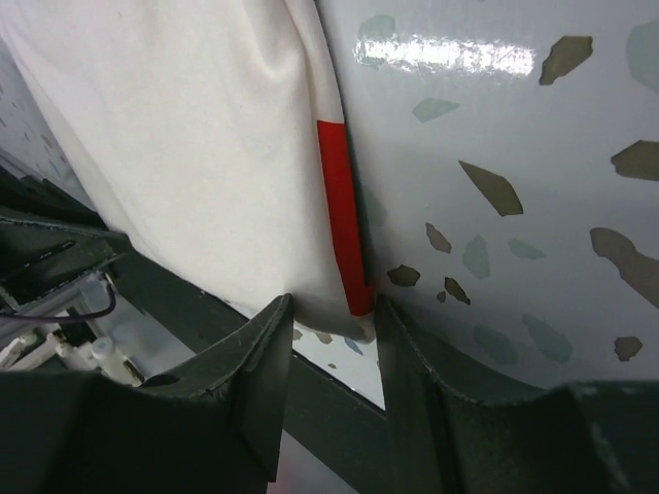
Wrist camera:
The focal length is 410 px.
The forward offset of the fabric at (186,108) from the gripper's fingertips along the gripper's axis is 2 inches.
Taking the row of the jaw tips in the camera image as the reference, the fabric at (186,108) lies above it.
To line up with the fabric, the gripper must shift left.
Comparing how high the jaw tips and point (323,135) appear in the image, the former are lower.
